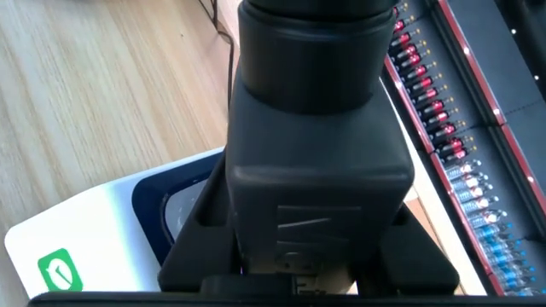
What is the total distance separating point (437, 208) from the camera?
307mm

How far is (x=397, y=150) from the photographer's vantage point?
59mm

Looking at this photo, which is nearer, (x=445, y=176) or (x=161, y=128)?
(x=161, y=128)

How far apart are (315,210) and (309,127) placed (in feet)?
0.060

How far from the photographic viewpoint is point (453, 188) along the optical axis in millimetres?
1582

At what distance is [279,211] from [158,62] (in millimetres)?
243

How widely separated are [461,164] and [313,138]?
6.060 feet

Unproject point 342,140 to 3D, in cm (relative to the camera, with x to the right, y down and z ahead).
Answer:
(1.5, -0.3, 6.0)

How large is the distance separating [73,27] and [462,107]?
74.38 inches

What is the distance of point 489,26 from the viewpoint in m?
1.512

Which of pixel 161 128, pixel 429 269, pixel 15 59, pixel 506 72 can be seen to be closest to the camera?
pixel 429 269

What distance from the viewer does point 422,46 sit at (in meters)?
1.628

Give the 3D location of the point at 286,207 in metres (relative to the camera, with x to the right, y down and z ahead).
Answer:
(0.003, 0.012, 0.060)

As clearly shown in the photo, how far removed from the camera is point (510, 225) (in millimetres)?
1539

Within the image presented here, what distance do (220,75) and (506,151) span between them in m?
1.804

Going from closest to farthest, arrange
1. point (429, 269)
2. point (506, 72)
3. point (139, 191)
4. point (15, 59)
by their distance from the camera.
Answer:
1. point (429, 269)
2. point (139, 191)
3. point (15, 59)
4. point (506, 72)

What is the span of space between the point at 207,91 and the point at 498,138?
1819 mm

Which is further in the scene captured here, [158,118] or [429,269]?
[158,118]

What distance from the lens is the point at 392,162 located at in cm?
5.7

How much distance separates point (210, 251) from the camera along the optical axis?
0.072 meters

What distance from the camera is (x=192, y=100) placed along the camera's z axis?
0.918 feet

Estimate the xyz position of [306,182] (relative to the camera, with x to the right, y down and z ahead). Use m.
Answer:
(0.007, 0.006, 0.056)

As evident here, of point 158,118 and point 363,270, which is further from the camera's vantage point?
point 158,118
